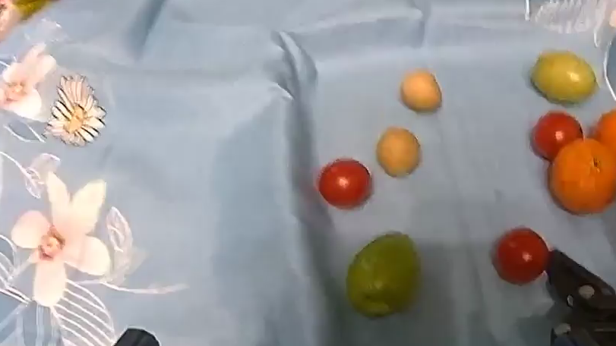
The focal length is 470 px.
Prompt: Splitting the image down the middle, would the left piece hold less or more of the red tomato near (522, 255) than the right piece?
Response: Less

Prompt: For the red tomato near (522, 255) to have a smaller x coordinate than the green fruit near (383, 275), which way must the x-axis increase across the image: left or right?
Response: Left

